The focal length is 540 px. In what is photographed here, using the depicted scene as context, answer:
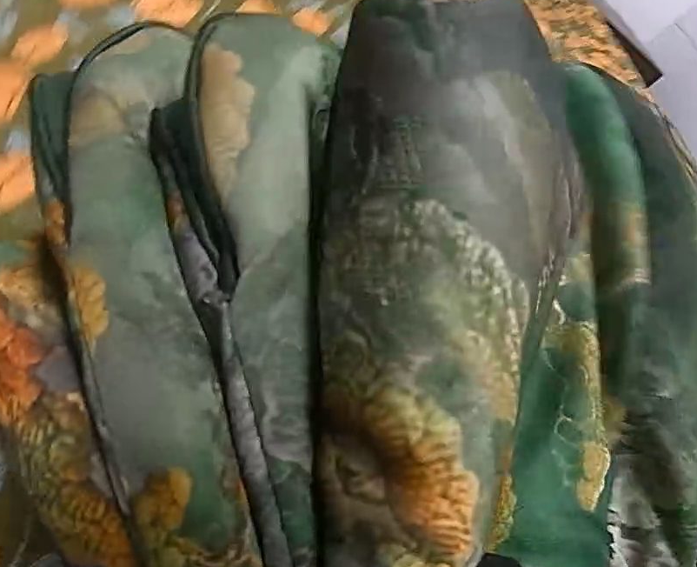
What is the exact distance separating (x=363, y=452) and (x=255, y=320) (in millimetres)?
23

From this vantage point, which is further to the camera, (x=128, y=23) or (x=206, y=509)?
(x=128, y=23)

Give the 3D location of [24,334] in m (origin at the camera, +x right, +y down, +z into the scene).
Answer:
(-0.047, 0.006, 0.067)

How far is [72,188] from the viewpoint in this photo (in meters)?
0.069

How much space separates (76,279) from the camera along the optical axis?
6.8cm

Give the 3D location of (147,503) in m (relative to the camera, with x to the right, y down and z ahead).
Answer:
(-0.027, 0.029, 0.064)

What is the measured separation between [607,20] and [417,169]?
1772 mm

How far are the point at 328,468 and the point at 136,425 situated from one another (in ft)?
0.089

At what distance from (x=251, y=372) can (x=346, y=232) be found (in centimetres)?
2.3

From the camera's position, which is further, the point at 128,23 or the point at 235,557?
the point at 128,23

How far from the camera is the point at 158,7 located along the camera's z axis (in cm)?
26.9

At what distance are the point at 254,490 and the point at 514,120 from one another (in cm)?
6.6

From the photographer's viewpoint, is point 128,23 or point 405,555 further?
point 128,23

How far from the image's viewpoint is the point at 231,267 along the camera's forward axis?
73mm

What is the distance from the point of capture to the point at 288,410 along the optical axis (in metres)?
0.072

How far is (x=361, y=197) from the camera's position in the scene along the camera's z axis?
7.3cm

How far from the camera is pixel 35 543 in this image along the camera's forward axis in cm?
12.8

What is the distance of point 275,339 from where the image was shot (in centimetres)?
7.3

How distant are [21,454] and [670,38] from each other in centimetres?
237.1

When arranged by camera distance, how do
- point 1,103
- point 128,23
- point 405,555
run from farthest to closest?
point 128,23 → point 1,103 → point 405,555

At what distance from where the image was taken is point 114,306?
0.068 metres

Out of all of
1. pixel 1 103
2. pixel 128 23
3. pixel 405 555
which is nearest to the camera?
pixel 405 555

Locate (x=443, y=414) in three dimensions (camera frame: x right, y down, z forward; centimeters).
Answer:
(1.2, 1.6, 6.6)
